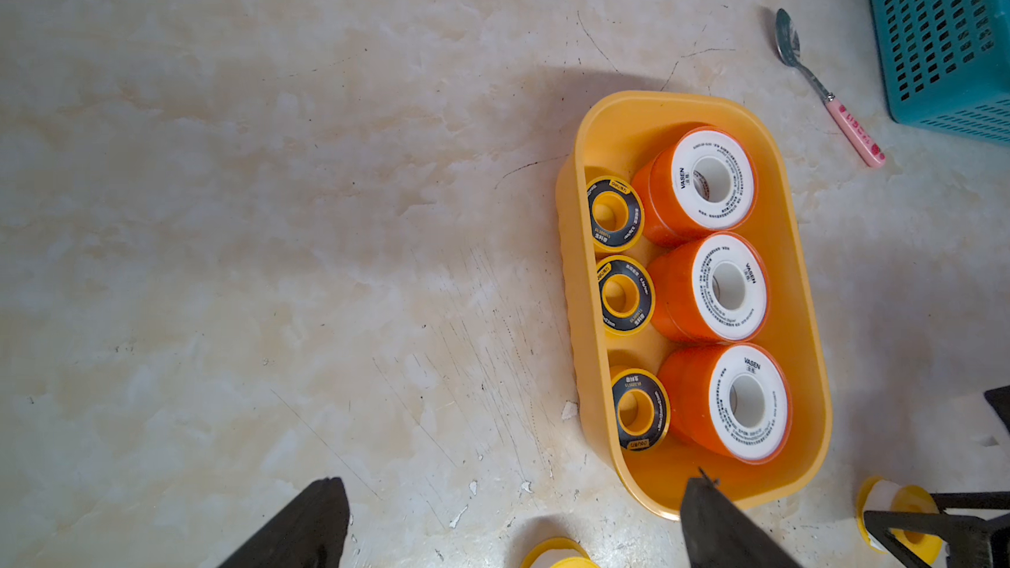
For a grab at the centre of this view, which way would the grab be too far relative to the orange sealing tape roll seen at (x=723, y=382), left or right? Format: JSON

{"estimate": "left"}

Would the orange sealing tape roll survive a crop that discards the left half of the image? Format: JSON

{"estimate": "yes"}

